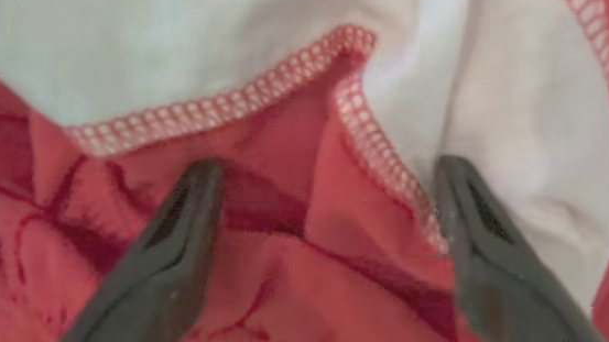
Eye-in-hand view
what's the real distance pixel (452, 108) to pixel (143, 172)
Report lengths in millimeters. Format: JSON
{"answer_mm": 58}

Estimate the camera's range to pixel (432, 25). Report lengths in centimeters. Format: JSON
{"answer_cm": 8.5}

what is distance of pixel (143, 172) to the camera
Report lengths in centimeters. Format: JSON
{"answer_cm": 10.4}

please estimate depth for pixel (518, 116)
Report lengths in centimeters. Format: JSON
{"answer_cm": 9.4}

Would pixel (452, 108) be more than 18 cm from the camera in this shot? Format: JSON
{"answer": false}

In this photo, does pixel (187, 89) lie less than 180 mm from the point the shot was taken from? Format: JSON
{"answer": true}

